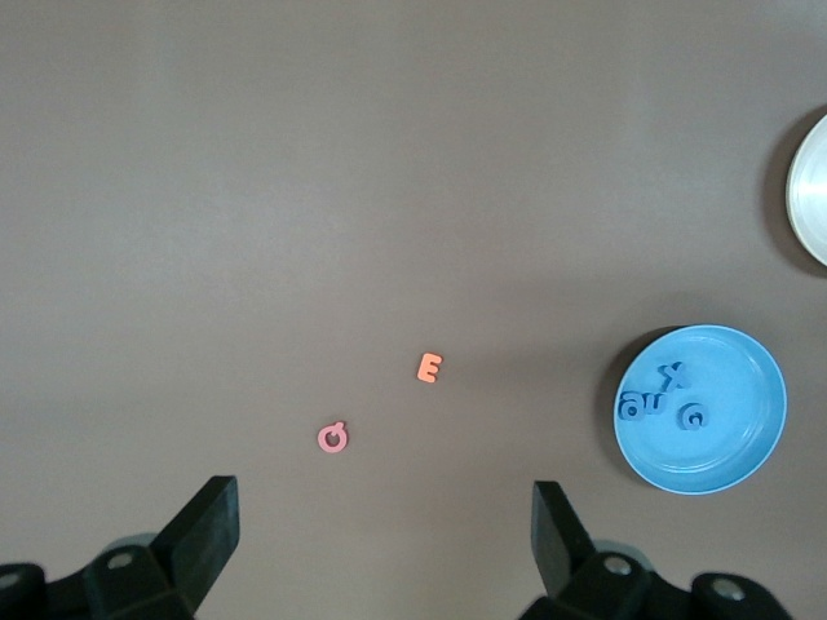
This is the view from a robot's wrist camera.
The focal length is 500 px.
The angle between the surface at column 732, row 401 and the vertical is 87 degrees.
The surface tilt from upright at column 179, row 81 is 90 degrees.
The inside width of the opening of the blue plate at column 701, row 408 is 7.2 inches.
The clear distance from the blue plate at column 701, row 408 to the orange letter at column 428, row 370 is 8.0 inches.
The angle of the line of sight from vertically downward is 6 degrees.
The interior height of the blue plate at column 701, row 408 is 0.8 inches.
